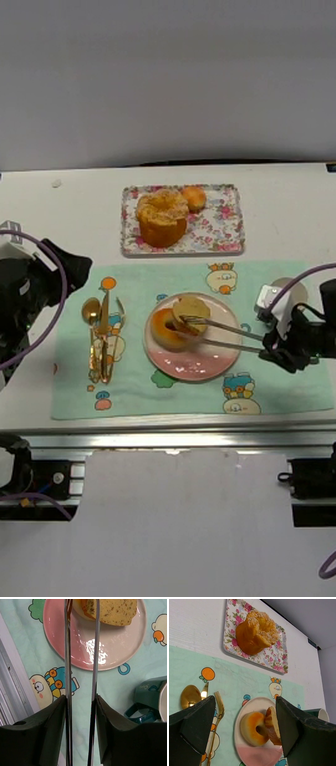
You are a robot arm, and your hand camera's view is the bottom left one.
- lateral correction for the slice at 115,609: right
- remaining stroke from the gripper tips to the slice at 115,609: 16.8 cm
